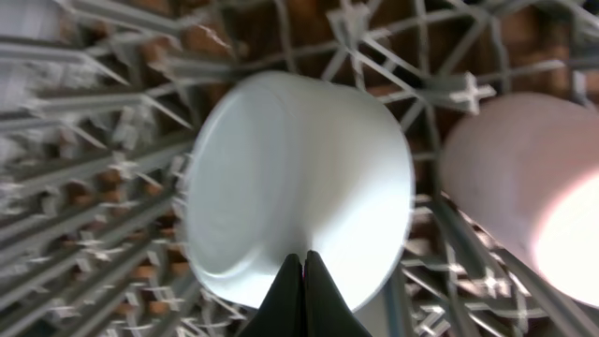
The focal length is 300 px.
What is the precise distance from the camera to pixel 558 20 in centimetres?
16.4

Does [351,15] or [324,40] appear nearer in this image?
[351,15]

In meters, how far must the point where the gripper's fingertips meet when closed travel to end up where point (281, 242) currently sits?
0.014

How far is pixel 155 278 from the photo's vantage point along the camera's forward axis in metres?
0.255

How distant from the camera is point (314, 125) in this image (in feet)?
0.355

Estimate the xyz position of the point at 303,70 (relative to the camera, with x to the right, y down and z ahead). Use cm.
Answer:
(0.4, -6.3, 19.8)

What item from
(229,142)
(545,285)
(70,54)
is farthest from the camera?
(70,54)

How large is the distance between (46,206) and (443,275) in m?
0.330

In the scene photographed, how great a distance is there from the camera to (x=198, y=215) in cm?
14.3

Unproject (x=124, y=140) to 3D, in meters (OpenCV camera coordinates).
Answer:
(-0.131, -0.020, 0.229)

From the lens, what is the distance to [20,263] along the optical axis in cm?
29.1

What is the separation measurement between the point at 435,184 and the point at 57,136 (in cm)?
29.0

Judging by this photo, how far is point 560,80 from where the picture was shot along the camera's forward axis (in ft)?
0.557

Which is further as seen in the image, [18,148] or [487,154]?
[18,148]

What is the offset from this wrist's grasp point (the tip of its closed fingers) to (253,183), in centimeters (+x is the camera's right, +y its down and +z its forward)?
(-1.7, -2.9, 2.4)

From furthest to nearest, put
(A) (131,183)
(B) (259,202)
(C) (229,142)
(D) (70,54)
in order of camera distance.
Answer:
1. (A) (131,183)
2. (D) (70,54)
3. (C) (229,142)
4. (B) (259,202)

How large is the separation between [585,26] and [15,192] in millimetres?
318

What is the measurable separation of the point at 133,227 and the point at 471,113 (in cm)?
21.1

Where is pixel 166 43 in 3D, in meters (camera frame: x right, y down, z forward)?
(-0.091, -0.086, 0.210)

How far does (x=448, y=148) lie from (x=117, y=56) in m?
0.229

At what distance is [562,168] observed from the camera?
0.106 meters

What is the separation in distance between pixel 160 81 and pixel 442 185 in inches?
7.96

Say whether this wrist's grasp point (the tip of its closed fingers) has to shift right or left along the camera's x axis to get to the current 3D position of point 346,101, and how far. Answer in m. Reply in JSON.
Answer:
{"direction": "right", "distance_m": 0.020}

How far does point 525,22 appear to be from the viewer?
168 mm

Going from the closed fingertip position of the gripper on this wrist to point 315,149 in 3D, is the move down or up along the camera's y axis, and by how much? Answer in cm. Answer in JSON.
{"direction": "up", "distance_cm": 4.1}

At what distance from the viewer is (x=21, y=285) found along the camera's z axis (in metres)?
0.222

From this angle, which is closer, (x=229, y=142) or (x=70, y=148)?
(x=229, y=142)
